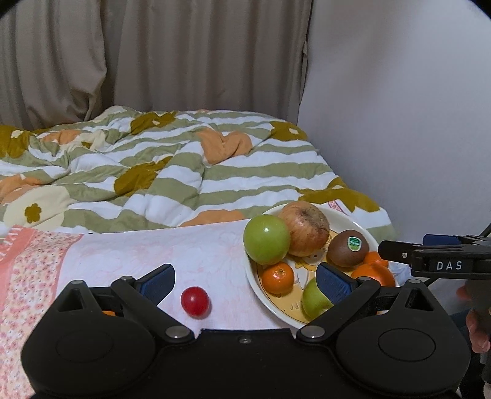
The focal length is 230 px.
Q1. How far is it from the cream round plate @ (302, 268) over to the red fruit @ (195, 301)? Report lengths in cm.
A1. 14.5 centimetres

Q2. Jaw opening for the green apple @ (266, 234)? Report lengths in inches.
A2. 2.0 inches

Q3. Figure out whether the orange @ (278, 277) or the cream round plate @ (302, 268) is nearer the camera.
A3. The orange

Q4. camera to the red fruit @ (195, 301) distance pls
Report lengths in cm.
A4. 22.4 centimetres

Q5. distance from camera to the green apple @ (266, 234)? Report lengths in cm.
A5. 23.9 centimetres

